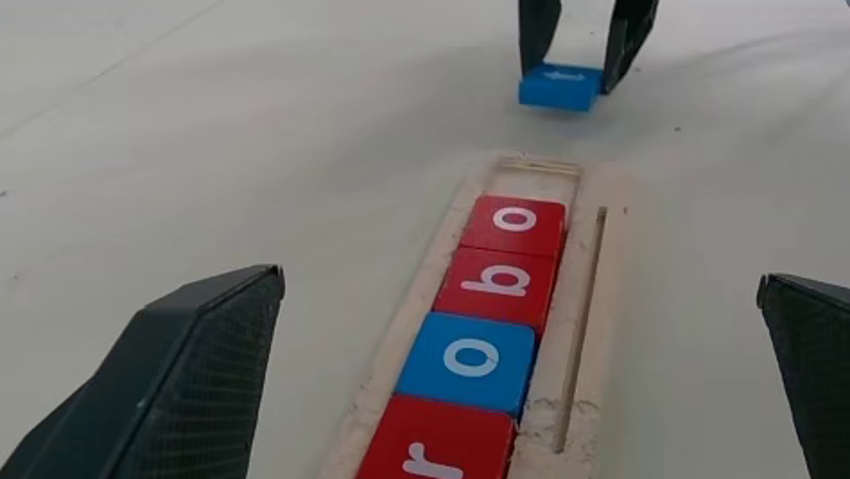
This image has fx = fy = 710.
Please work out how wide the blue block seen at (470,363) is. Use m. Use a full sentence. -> Edge to edge, the blue block seen at (470,363) spans 0.029 m.
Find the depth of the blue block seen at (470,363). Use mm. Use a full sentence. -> From where the picture was taken, the blue block seen at (470,363) is about 171 mm away.
